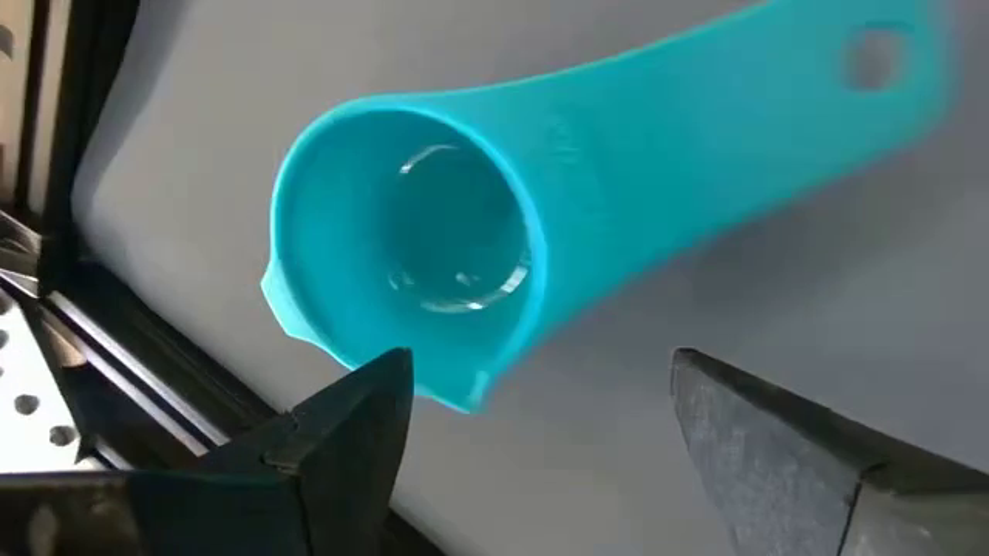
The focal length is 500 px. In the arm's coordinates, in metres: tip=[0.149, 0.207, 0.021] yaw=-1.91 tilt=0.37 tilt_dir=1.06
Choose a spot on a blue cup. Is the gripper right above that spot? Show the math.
Blue cup: at (479, 203)
Where the gripper would land: (573, 328)
Error right in the image ≈ -0.021 m
Error up in the image ≈ 0.033 m
Image right, in the arm's axes = (cos(yaw), sin(yaw)) = (cos(-1.91), sin(-1.91)) = (-0.333, -0.943)
Image up, in the arm's axes = (-sin(yaw), cos(yaw)) = (0.943, -0.333)
Move = error right × image right + error up × image up = -0.021 × (-0.333, -0.943) + 0.033 × (0.943, -0.333) = (0.038, 0.009) m
New position = tip + move = (0.149, 0.207) + (0.038, 0.009) = (0.187, 0.216) m
Distance to move = √(0.038² + 0.009²) = 0.039 m
Lined up (within 0.02 m)? 0.039 ≥ 0.02, so no
